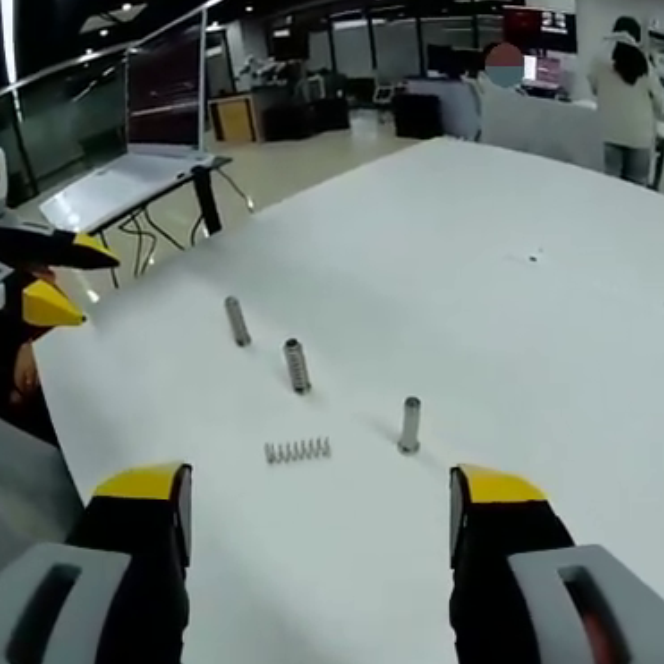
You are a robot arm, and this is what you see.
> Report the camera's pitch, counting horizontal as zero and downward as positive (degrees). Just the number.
40
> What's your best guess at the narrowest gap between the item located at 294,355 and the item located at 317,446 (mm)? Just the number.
50
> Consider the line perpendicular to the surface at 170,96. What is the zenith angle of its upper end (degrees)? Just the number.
78
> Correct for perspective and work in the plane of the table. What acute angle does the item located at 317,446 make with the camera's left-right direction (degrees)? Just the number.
7
